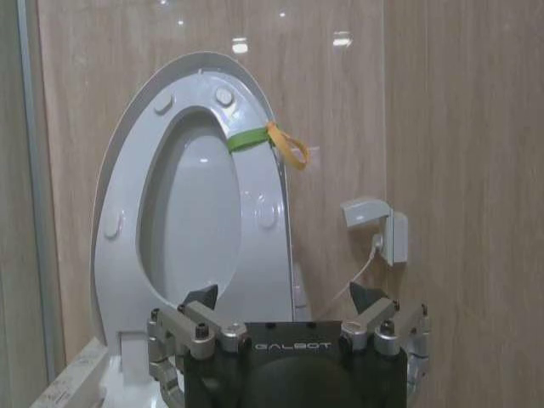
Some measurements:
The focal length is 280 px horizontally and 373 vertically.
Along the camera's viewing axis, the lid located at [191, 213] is 58.1 centimeters out.
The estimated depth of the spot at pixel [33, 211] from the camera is 85.1 centimeters.
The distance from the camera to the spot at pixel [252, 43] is 84.3 centimeters.
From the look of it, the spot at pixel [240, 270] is 49.6 centimeters from the camera.
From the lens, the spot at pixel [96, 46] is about 87.3 centimeters away.
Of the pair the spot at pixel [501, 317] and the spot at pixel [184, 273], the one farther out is the spot at pixel [184, 273].
